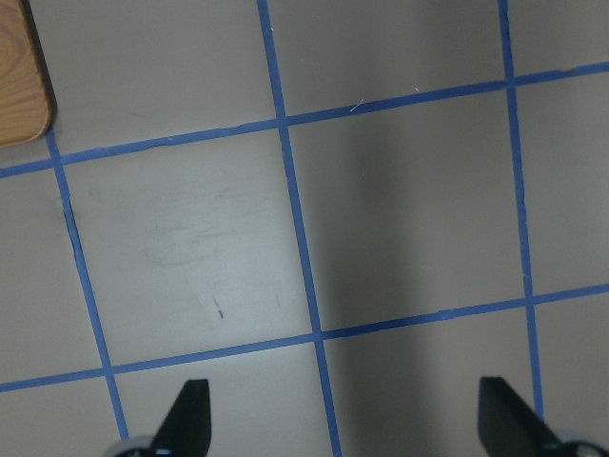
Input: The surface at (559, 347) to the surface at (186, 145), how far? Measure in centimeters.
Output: 47.3
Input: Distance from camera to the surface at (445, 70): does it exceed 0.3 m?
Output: Yes
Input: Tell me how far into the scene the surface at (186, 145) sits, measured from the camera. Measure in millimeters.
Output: 460
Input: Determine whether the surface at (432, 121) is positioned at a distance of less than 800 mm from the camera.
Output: Yes
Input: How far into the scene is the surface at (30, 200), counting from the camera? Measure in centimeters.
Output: 46.7
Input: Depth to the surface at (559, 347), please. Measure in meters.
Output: 0.501
